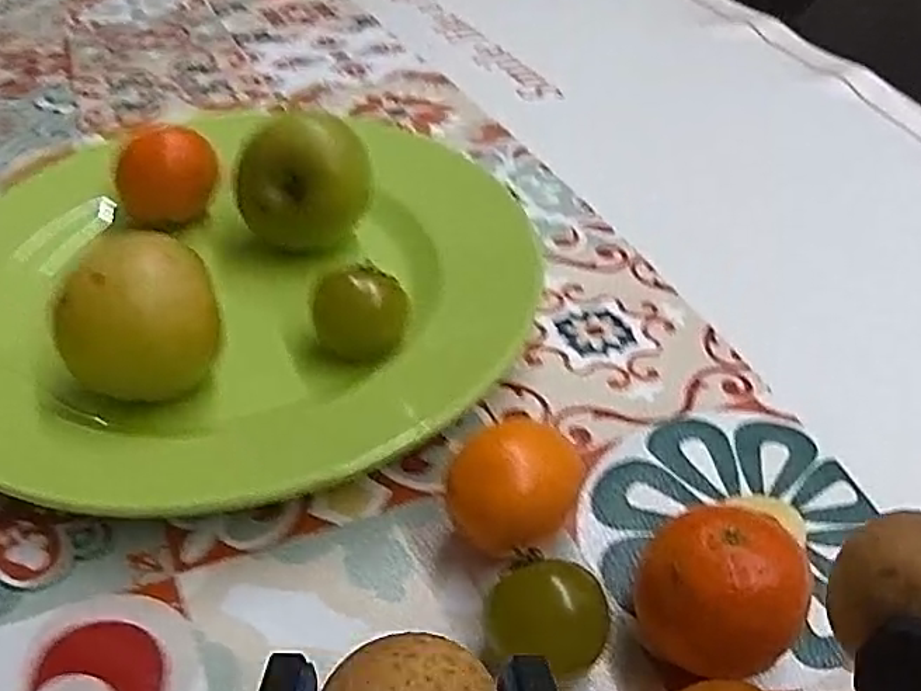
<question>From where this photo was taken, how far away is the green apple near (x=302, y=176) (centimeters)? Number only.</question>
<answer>27.6</answer>
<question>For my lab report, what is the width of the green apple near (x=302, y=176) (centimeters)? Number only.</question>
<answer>4.6</answer>
